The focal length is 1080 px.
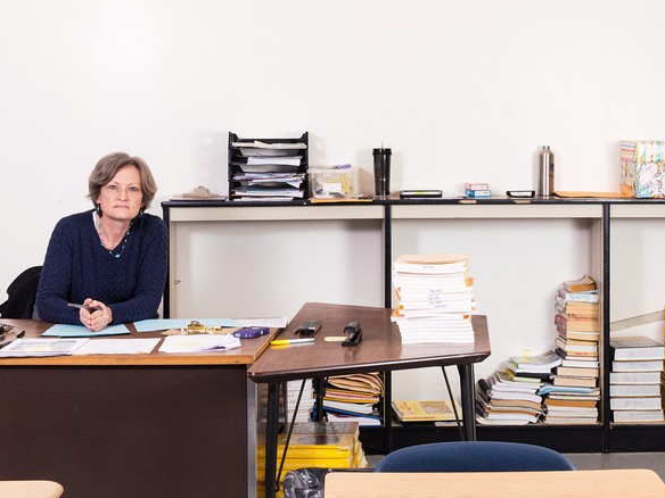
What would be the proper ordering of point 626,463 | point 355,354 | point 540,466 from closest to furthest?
point 540,466
point 355,354
point 626,463

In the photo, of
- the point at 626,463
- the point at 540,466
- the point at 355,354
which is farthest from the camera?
the point at 626,463

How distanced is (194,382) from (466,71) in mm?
2629

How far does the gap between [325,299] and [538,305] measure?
43.4 inches

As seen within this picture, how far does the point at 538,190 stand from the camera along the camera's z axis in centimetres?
547

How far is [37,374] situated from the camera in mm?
3535

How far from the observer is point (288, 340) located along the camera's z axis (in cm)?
372

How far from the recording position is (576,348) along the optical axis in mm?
5310

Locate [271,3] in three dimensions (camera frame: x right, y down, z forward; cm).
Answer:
(-30, -123, 543)

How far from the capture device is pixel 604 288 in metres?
5.24

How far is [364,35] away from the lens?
5.46 m

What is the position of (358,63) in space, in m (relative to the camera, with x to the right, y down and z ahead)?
(0.13, -0.93, 5.46)

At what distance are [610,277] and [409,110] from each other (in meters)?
1.33

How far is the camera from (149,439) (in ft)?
11.6

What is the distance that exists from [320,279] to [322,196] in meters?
0.59

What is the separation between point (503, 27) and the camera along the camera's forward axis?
215 inches

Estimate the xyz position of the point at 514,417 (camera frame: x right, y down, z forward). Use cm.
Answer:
(89, 83, 530)

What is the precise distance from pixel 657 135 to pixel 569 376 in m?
1.31

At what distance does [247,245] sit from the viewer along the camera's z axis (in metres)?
5.58

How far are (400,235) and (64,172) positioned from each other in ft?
5.67

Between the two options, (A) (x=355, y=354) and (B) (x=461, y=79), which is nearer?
(A) (x=355, y=354)

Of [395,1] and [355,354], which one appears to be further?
[395,1]
